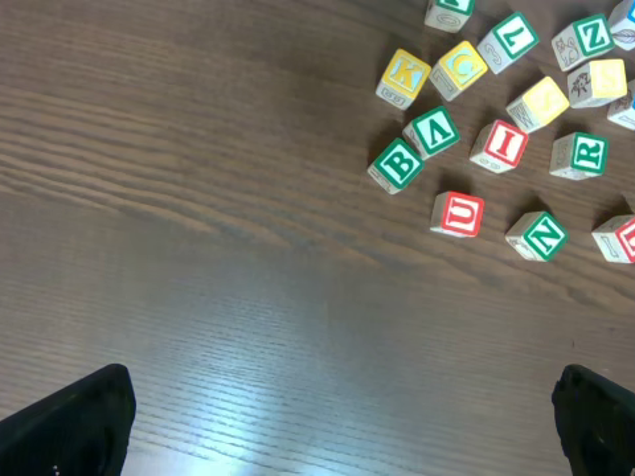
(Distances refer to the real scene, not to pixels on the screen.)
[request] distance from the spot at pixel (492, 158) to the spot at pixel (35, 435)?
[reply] 33.3 centimeters
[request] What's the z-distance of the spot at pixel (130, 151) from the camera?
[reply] 34.9 centimeters
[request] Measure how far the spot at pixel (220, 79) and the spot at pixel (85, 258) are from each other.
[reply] 17.8 centimeters
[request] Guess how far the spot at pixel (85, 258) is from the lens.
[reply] 34.6 centimeters
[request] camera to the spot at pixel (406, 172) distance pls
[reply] 32.6 centimeters
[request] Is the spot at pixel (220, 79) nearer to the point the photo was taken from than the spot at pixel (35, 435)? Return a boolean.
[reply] false
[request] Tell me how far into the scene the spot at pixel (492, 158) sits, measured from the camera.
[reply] 33.1 centimeters
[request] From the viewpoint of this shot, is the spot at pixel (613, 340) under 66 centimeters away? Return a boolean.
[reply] true
